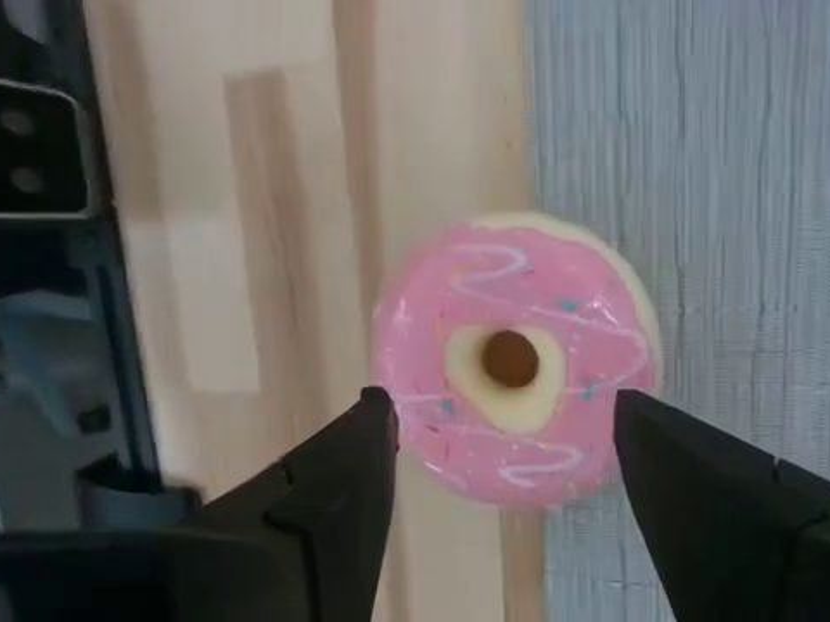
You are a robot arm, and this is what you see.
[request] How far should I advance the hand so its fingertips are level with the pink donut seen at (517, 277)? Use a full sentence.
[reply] Ignoring sideways offset, the pink donut seen at (517, 277) is ahead of the fingertips along the approach axis by 1.6 in.
